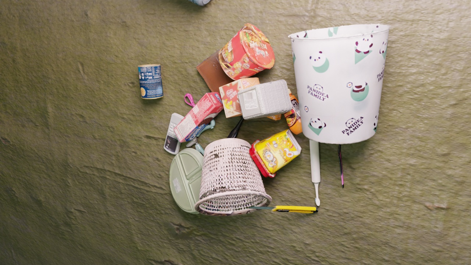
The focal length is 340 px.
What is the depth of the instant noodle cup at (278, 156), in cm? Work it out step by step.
Opposite edges: (255, 164), (295, 139)
Actual size across the view ≈ 14.1 cm
Size in pixels = √((295 − 255)² + (164 − 139)²) = 47 px
Distance from the camera = focal length × actual size / size in pixels = 340 × 14.1 / 47 = 102.0 cm
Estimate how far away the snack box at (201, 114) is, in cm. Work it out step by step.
Opposite edges: (219, 95), (177, 138)
Actual size across the view ≈ 19.3 cm
Size in pixels = √((219 − 177)² + (138 − 95)²) = 60 px
Distance from the camera = focal length × actual size / size in pixels = 340 × 19.3 / 60 = 109.4 cm
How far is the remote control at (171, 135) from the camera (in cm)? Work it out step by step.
Opposite edges: (179, 114), (170, 153)
Actual size across the view ≈ 14.2 cm
Size in pixels = √((179 − 170)² + (153 − 114)²) = 40 px
Distance from the camera = focal length × actual size / size in pixels = 340 × 14.2 / 40 = 120.7 cm
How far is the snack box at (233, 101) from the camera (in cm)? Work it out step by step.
Opposite edges: (219, 93), (259, 82)
Actual size across the view ≈ 11.9 cm
Size in pixels = √((259 − 219)² + (93 − 82)²) = 41 px
Distance from the camera = focal length × actual size / size in pixels = 340 × 11.9 / 41 = 98.7 cm
